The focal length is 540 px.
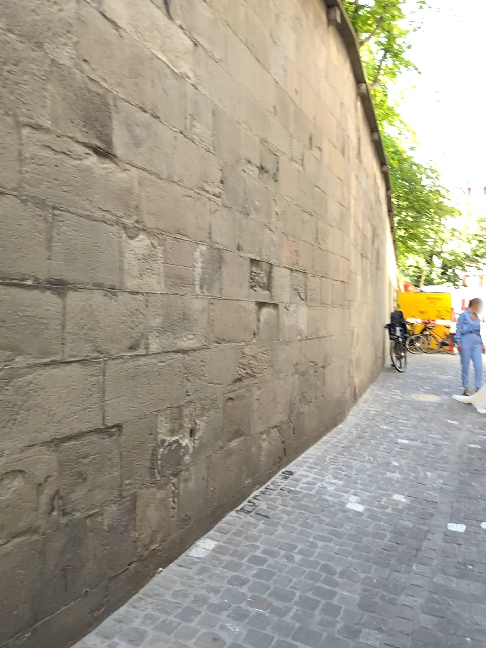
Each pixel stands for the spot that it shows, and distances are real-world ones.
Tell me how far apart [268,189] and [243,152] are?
54cm

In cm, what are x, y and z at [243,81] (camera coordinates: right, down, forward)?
(-1, -166, 371)

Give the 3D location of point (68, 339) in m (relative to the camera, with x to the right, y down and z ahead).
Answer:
(-0.69, 0.07, 2.13)

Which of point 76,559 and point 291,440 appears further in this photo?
point 291,440

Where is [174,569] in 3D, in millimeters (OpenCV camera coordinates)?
(-350, 1249, 2723)

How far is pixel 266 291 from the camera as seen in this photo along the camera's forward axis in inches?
161

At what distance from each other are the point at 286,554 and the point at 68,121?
7.80 ft

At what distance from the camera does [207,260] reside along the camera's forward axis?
3.19 metres

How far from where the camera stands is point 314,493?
3.80m

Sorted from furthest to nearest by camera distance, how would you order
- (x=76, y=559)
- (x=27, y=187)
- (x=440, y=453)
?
(x=440, y=453) → (x=76, y=559) → (x=27, y=187)

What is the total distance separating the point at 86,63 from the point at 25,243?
836 millimetres

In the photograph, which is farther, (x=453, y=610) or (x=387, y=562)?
(x=387, y=562)

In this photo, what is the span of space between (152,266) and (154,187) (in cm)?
39

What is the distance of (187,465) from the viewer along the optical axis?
2988 millimetres

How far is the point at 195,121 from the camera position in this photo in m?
3.06

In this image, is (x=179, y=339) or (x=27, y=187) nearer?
(x=27, y=187)

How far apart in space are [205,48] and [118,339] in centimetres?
188

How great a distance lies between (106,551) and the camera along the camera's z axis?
2334mm

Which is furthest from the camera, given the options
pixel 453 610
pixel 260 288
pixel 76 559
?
pixel 260 288

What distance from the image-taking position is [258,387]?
155 inches

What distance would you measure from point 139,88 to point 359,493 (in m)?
2.97

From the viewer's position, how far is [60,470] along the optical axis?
210cm

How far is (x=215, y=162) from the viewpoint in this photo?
3.28 m
